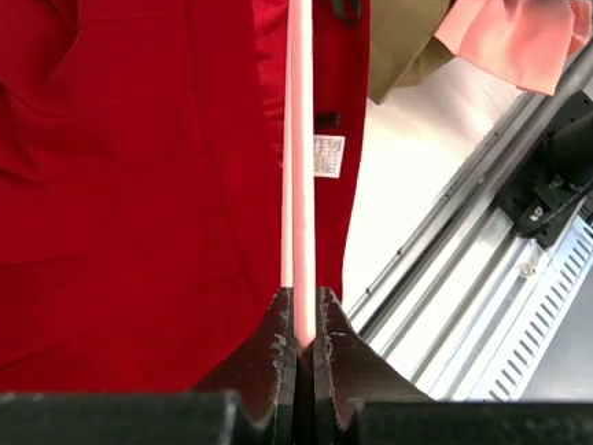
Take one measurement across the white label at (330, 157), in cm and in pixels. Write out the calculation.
Actual span ~ 2.9 cm
Edge pixels: (330, 136), (330, 177)
Span in pixels = 177 - 136 = 41 px
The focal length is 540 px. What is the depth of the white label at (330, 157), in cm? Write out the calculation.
Distance = focal length * actual span / span in pixels = 540 * 2.9 / 41 = 38.2 cm
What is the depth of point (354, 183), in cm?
37.1
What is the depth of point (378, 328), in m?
0.406
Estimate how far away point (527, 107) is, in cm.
56.1
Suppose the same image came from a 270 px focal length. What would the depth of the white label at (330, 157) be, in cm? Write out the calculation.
Distance = focal length * actual span / span in pixels = 270 * 2.9 / 41 = 19.1 cm
